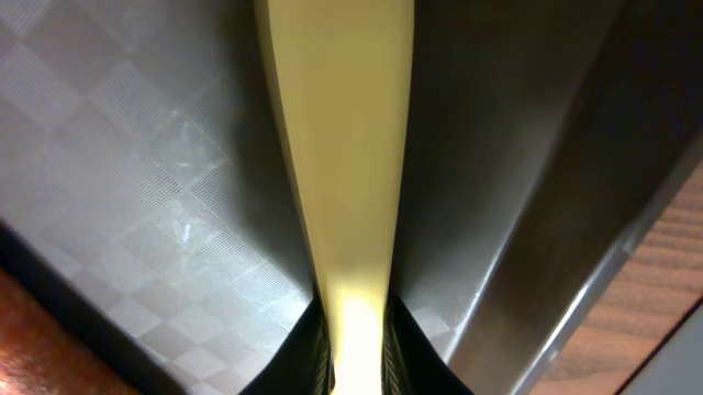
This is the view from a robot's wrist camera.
Input: Range to point (43, 156)? (Unit: cm)
Output: Around 7.2 cm
Input: Need to know the nearer one: point (662, 323) or the spoon handle at (342, 165).
Output: The spoon handle at (342, 165)
Input: Can you tell how far point (257, 169) is from the camera? (Unit: cm)
Output: Around 7.4 cm
Input: I want to know how far point (43, 156) is from the spoon handle at (342, 165). (Unit: cm)
Output: Around 6.1 cm
Input: Camera distance of point (308, 172)? (Unit: cm)
Output: Around 6.7 cm
Input: how far is point (426, 96) from point (668, 52) in real life
(Unit: cm)
Output: Around 4.2 cm
Input: For this image, determine the depth of point (668, 52). (Unit: cm)
Output: Around 6.2 cm
